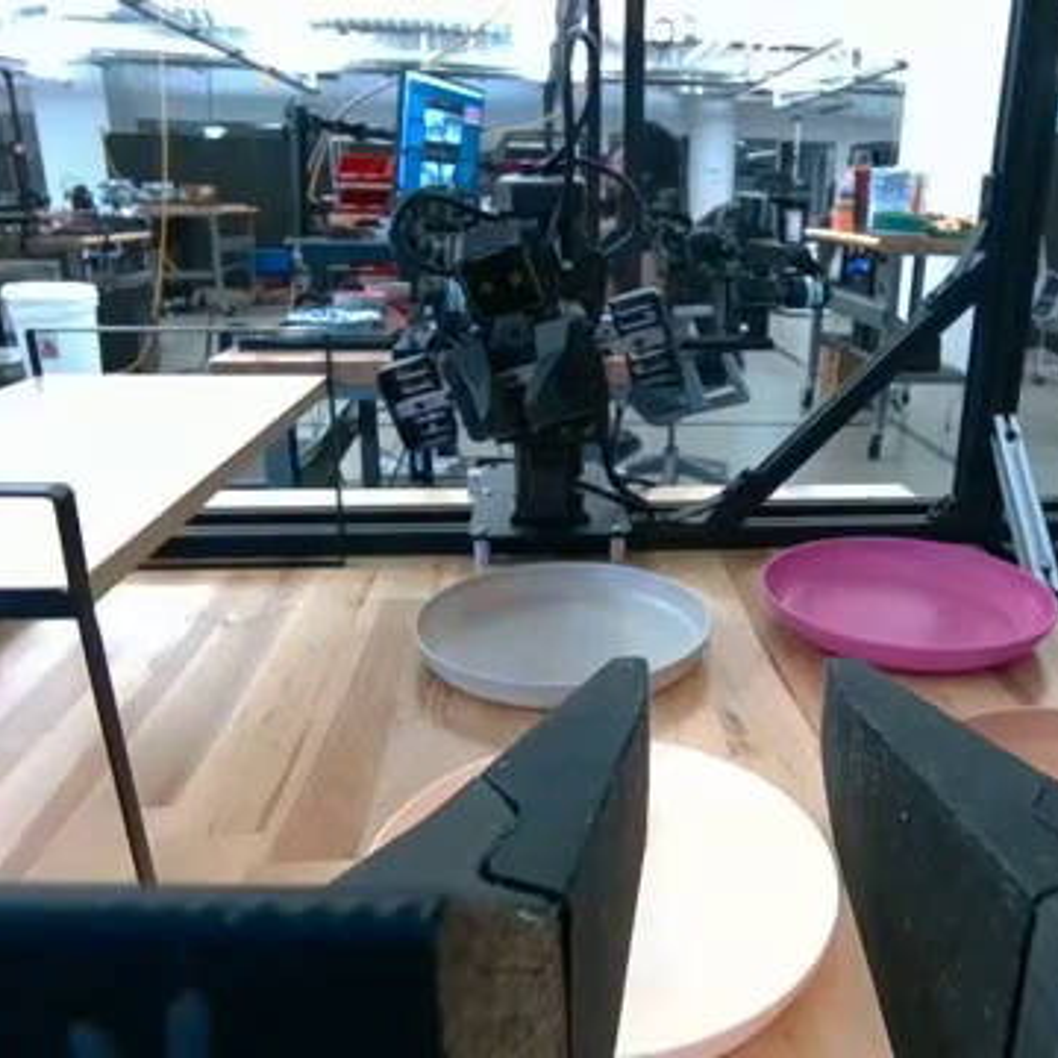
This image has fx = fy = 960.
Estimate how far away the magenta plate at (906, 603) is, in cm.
63.3
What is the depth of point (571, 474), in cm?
76.7
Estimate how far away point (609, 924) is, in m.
0.073
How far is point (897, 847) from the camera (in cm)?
8.1
